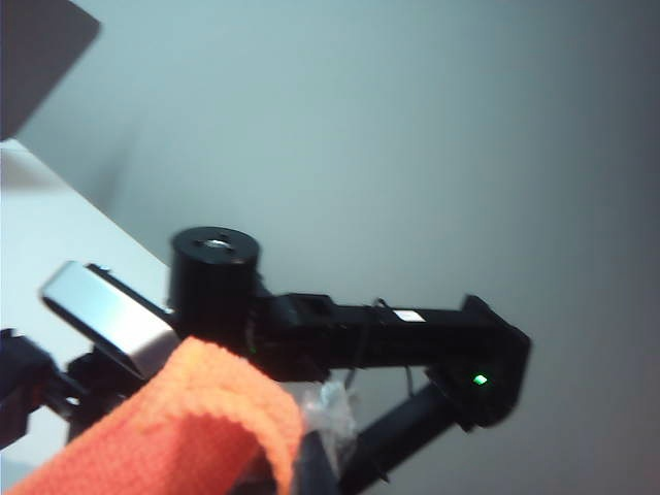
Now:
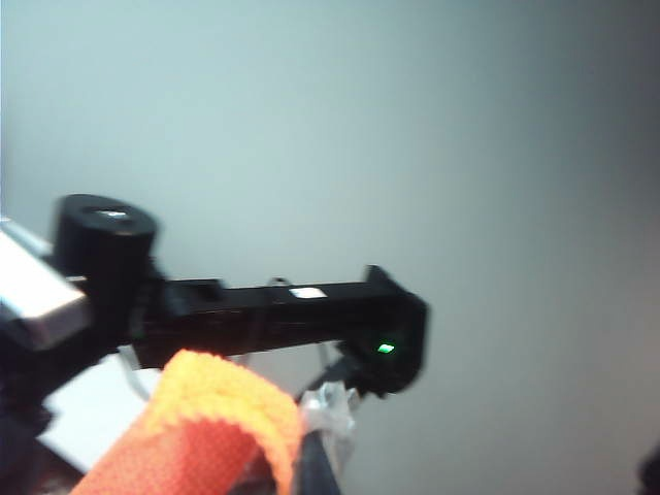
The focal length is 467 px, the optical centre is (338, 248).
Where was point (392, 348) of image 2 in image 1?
[485, 380]
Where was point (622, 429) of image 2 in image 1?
out of view
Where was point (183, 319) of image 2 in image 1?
moved
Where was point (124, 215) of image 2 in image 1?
moved
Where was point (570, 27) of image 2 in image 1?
out of view
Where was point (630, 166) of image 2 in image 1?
out of view
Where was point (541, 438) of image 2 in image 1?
out of view
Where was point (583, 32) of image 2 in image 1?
out of view
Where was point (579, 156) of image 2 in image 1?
out of view
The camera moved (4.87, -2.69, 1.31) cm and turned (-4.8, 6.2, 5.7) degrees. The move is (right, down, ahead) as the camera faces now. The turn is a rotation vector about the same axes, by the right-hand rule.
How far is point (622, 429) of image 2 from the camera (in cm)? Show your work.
Match in image 1: out of view, so can't triangulate
Estimated depth ~ 69.2 cm
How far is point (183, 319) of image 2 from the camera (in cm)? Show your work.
Match in image 1: it moved, so can't triangulate
Estimated depth ~ 33.8 cm
